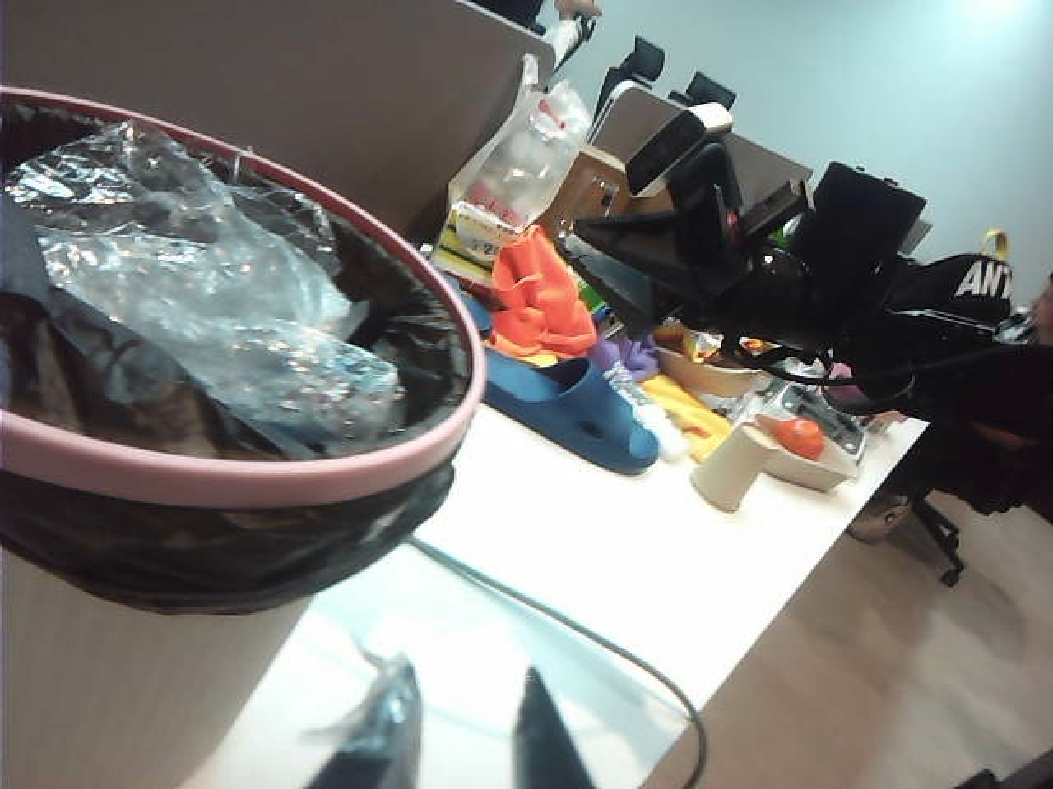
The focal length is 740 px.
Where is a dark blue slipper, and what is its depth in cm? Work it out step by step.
Location: (565, 401)
Opposite edges: (550, 440), (593, 366)
Span in the image = √((593 - 550)² + (440 - 366)²) = 86 px
Physical span ≈ 10.0 cm
Distance from the camera = focal length × physical span / span in the image = 740 × 10.0 / 86 = 86.0 cm
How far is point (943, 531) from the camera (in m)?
3.447
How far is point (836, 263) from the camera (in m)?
0.444
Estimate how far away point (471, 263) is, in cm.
100.5
